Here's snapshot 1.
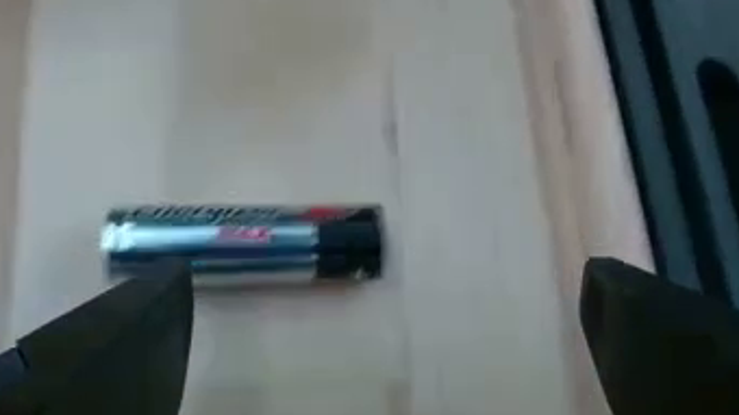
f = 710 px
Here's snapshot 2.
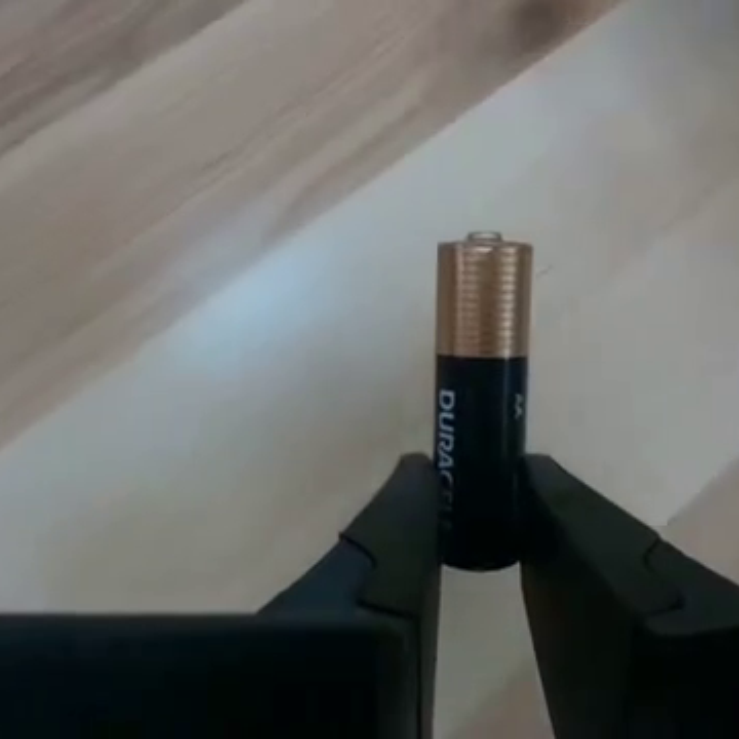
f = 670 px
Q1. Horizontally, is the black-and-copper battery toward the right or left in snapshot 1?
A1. left

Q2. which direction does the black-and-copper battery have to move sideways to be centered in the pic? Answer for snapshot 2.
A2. left

